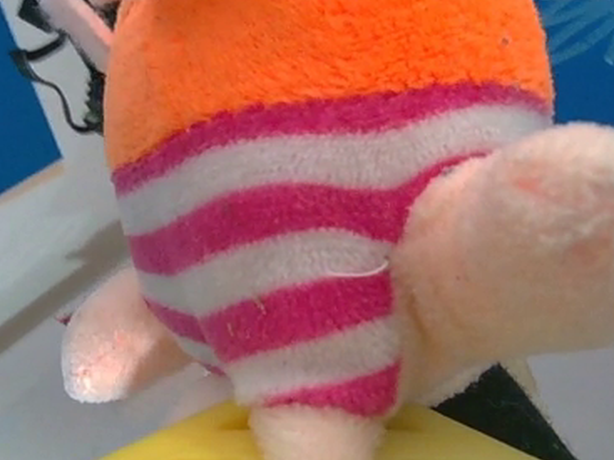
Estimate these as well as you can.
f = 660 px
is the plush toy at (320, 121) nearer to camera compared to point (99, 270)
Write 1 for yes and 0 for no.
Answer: 1
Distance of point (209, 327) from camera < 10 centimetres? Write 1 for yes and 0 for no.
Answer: 1
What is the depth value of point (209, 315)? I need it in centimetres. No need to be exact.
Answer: 8 centimetres
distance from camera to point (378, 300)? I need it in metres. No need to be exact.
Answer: 0.07 metres
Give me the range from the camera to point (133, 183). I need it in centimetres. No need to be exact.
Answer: 9 centimetres
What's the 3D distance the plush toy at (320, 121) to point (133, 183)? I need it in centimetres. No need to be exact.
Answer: 3 centimetres
